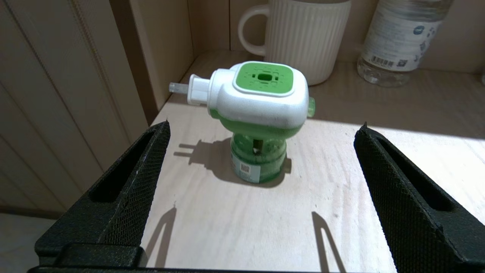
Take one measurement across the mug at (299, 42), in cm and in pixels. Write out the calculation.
Physical span ≈ 11.5 cm
Edges: (241, 42), (340, 42)
Apparent span = 340 − 241 = 99 px
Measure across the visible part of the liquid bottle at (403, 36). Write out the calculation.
Physical span ≈ 6.8 cm
Edges: (372, 21), (427, 49)
Apparent span = √((427 − 372)² + (49 − 21)²) = 62 px
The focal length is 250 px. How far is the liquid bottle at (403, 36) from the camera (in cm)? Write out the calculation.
Depth = focal length × physical span ÷ apparent span = 250 × 6.8 ÷ 62 = 27.4 cm
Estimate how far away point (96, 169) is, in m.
0.732
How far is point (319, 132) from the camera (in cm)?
24.8
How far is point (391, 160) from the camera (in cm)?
9.3
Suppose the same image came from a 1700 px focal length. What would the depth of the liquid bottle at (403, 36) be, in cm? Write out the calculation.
Depth = focal length × physical span ÷ apparent span = 1700 × 6.8 ÷ 62 = 186.5 cm
